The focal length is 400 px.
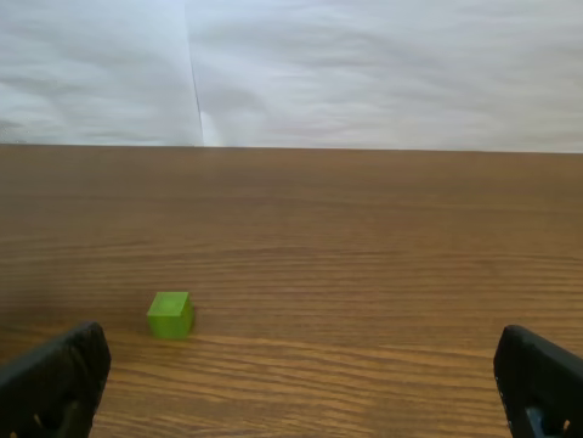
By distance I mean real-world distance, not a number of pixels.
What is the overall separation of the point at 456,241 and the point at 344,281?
0.442 ft

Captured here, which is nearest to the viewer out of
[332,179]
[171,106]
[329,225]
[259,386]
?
[259,386]

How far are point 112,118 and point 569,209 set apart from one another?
26.45 inches

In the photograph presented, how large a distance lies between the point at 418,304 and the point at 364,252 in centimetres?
8.4

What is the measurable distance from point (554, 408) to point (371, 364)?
22.5cm

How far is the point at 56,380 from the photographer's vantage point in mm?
79

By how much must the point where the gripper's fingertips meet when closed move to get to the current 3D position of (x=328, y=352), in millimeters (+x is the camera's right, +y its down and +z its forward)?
(26, 69, 201)

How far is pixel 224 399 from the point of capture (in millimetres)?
271

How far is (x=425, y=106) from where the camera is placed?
586 mm

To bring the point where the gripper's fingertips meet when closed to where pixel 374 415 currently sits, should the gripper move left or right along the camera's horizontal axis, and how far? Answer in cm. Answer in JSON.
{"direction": "right", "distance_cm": 5.2}

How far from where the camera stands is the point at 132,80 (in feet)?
2.048

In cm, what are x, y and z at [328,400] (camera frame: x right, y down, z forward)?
(2.5, 12.3, 26.6)

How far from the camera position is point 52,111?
66.8cm

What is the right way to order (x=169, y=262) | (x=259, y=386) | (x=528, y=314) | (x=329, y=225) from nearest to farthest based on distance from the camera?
1. (x=259, y=386)
2. (x=528, y=314)
3. (x=169, y=262)
4. (x=329, y=225)

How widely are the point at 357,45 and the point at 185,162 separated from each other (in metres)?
0.304

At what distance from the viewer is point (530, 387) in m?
0.082

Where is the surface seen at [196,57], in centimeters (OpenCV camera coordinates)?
(-14.1, -23.8, 59.3)

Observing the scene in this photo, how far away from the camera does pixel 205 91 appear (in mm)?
619

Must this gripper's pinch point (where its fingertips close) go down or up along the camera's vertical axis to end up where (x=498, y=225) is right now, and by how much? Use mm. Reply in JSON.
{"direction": "up", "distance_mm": 24}

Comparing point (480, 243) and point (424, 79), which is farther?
point (424, 79)

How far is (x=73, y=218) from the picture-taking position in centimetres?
48.5

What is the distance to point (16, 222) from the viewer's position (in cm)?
48.2

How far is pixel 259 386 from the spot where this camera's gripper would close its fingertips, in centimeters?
20.0

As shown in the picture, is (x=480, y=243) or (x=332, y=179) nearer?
(x=480, y=243)

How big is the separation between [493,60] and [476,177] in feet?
0.536

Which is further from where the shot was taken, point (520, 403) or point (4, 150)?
point (4, 150)

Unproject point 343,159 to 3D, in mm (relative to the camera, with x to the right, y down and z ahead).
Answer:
(77, -87, 592)
